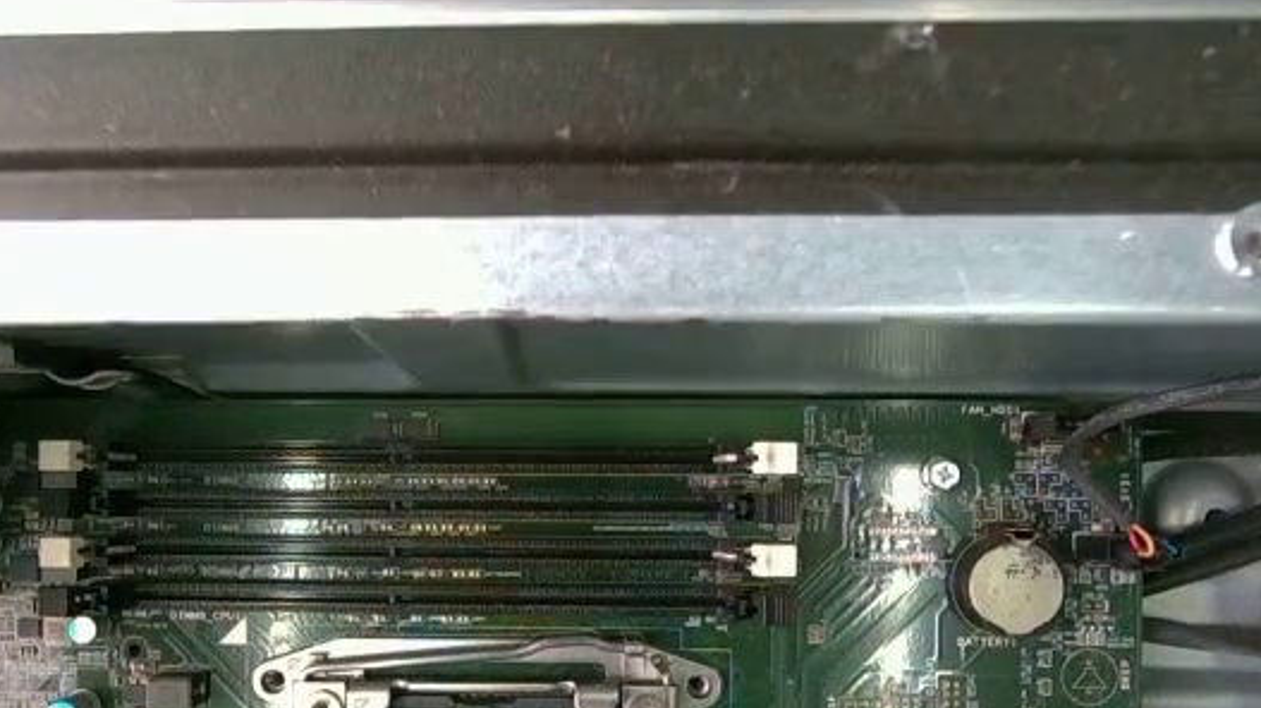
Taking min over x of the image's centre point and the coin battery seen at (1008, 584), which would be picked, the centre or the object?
the centre

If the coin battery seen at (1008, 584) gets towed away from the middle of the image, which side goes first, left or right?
right

